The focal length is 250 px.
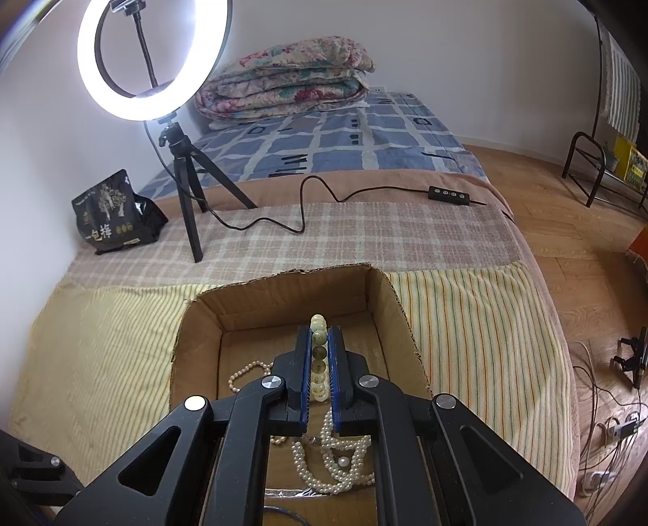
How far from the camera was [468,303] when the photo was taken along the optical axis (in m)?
0.218

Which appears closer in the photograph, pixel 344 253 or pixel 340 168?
pixel 344 253

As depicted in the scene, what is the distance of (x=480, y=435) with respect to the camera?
0.047 meters

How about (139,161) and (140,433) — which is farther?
(139,161)

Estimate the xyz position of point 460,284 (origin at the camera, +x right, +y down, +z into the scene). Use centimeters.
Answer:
(15.1, 1.6, 23.5)

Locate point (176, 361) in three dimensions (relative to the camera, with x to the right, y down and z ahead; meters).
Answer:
(-0.110, 0.071, 0.160)

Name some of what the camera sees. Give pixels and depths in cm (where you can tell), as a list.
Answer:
- bracelet (318,322)
- black bag (114,215): 35.1 cm
- ring-light tripod (186,194)

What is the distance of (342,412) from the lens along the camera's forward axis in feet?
0.222

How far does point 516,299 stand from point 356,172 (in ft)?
1.089

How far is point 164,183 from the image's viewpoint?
631 mm

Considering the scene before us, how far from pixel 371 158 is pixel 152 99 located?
0.433 metres

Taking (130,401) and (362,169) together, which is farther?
(362,169)

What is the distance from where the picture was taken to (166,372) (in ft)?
0.716

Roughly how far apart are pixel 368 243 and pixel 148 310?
11.99 inches

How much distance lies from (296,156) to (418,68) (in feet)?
3.563

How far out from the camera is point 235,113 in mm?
852

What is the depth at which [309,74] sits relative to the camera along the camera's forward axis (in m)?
0.723

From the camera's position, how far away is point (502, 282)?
223 mm
